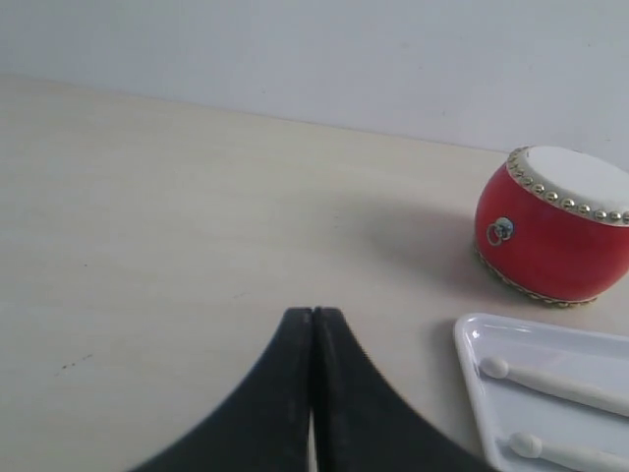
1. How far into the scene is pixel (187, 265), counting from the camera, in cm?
40.5
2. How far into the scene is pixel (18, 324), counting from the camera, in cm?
32.9
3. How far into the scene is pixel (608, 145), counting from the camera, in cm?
75.4
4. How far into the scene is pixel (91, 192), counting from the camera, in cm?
46.8
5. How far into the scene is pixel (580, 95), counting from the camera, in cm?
70.7
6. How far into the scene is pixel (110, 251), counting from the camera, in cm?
40.2
